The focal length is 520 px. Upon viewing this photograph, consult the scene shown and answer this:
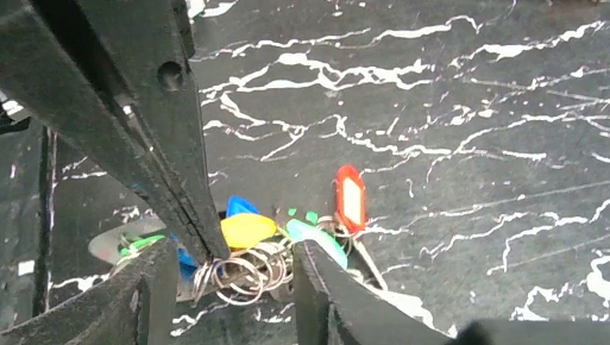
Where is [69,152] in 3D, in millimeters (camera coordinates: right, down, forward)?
(-167, -14, 352)

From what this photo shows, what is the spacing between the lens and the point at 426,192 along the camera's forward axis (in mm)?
336

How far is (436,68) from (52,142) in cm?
28.9

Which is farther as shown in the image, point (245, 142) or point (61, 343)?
point (245, 142)

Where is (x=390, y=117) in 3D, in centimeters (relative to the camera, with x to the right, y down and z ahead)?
(6.0, -3.9, 37.2)

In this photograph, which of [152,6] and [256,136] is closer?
[152,6]

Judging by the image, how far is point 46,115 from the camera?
0.450 feet

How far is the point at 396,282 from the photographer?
30.1cm

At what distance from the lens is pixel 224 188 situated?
0.336 metres

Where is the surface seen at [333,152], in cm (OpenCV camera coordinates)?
(1.9, -1.3, 35.4)

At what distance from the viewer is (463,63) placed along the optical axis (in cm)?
40.2

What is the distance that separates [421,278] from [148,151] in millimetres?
196

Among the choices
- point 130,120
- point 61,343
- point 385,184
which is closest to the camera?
point 61,343

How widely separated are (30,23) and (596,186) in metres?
0.338

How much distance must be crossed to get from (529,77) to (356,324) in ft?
1.188

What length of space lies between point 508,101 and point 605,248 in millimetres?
119

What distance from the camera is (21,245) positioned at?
31.3 centimetres

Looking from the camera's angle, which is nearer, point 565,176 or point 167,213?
point 167,213

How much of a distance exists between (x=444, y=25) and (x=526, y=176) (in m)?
0.149

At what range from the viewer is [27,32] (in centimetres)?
11.7

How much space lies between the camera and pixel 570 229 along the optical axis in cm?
32.3

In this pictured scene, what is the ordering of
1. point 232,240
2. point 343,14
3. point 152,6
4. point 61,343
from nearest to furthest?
point 61,343, point 152,6, point 232,240, point 343,14

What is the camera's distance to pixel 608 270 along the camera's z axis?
308mm
